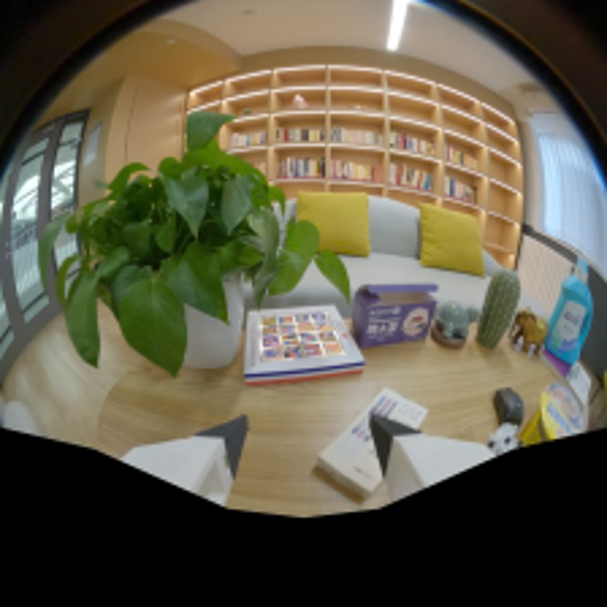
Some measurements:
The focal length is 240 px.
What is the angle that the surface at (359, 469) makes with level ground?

approximately 1°

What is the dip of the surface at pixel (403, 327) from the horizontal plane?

approximately 90°

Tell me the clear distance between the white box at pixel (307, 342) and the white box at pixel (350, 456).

approximately 68 mm

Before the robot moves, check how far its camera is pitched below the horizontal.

approximately 27°

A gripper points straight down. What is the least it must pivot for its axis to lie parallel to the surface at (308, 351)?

approximately 86°

